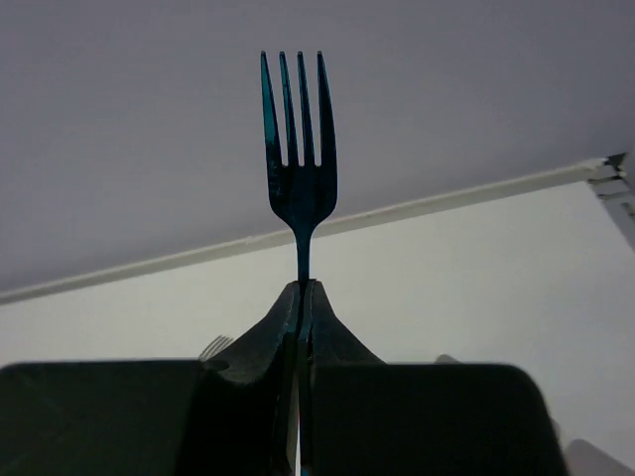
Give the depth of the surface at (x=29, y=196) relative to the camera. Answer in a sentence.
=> I'd estimate 60.0 cm.
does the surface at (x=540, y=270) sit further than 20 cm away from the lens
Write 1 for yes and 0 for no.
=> 1
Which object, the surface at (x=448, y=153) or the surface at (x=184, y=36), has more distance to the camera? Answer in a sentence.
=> The surface at (x=448, y=153) is the more distant one.
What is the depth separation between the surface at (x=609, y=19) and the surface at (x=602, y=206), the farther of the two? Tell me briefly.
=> 10.5 cm farther.
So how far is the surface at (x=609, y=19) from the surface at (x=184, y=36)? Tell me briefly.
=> approx 42.2 cm
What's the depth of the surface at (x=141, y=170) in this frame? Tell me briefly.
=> Roughly 55.3 cm from the viewpoint.
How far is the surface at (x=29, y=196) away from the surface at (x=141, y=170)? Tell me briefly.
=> Somewhere around 20.5 cm.
